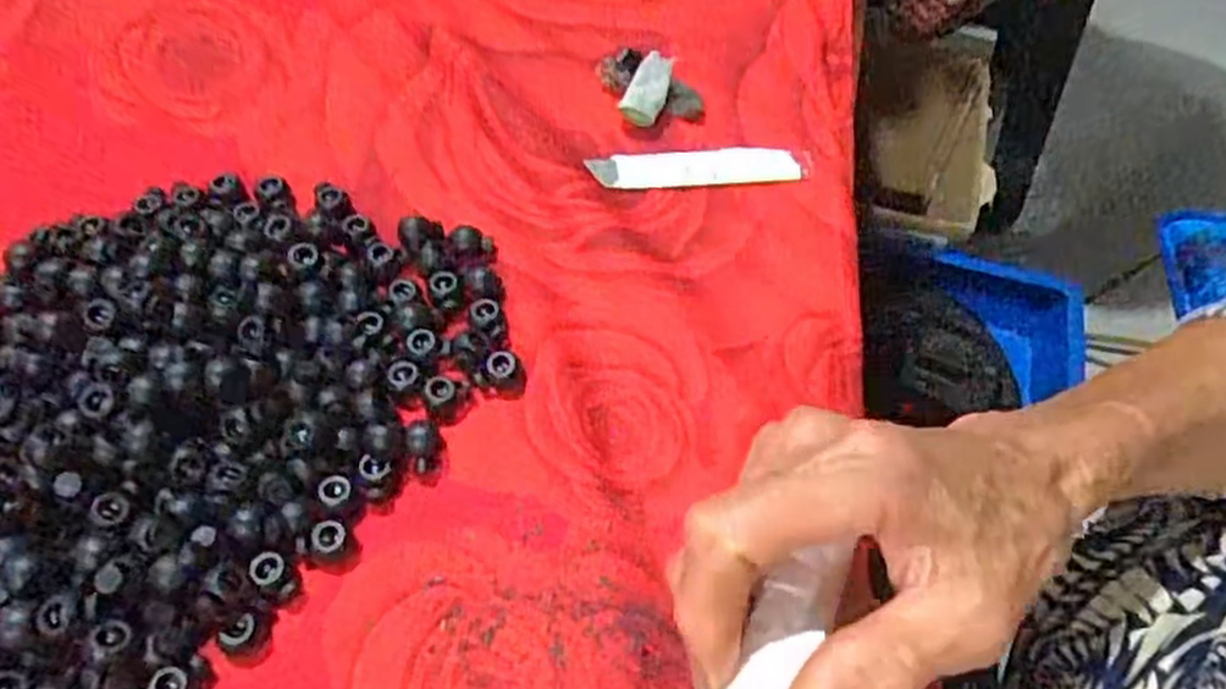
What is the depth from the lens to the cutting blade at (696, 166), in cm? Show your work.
Edge pixels: (590, 174), (798, 162)
Actual size across the view ~ 10.1 cm
Size in pixels = sqrt((798 - 590)**2 + (174 - 162)**2) = 208 px
Focal length ~ 860 px
Distance = focal length * actual size / size in pixels = 860 * 10.1 / 208 = 41.8 cm
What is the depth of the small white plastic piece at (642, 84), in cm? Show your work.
Edge pixels: (667, 57), (632, 124)
Actual size across the view ~ 3.8 cm
Size in pixels = sqrt((667 - 632)**2 + (124 - 57)**2) = 76 px
Distance = focal length * actual size / size in pixels = 860 * 3.8 / 76 = 43.0 cm
